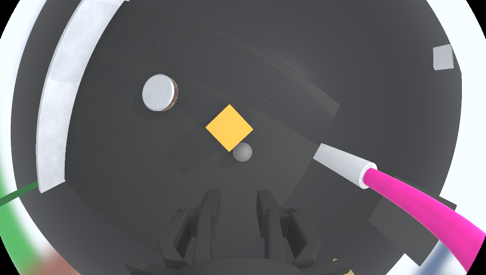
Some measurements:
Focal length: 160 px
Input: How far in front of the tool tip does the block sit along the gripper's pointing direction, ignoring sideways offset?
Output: Approx. 16.7 centimeters.
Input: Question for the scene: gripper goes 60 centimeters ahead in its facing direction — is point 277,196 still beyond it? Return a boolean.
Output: false
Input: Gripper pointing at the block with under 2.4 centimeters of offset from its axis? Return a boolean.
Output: false
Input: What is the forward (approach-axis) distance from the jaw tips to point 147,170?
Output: 25.0 centimeters more.
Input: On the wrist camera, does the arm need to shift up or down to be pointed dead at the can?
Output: Up.
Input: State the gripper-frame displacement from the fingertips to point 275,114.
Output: 8.7 centimeters to the right, 6.3 centimeters up and 26.3 centimeters forward to get there.
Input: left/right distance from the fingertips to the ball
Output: I'd say 0.8 centimeters to the right.
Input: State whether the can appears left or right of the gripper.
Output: left
